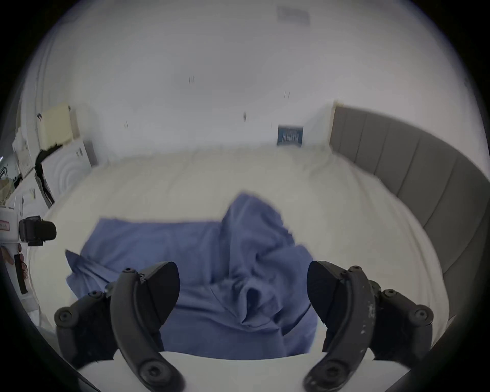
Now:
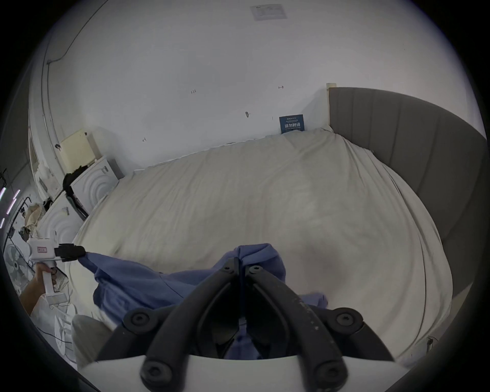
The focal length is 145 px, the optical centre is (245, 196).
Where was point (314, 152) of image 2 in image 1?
[319, 171]
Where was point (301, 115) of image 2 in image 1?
[301, 129]
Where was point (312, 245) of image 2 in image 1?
hidden
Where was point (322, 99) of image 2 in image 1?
[327, 116]
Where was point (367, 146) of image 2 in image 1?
[373, 173]
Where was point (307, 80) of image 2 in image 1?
[314, 94]
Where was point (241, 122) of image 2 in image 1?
[236, 125]
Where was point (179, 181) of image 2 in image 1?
[157, 180]
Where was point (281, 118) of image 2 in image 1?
[280, 128]
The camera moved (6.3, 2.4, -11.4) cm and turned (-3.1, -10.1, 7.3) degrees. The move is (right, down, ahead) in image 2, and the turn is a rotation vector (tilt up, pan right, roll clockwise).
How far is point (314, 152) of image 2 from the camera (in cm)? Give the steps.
In image 1: (319, 171)
Lens distortion: too large to triangulate
Depth ≈ 57.8 cm
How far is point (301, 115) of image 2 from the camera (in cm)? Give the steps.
In image 1: (301, 129)
Lens distortion: too large to triangulate
Depth ≈ 90.7 cm
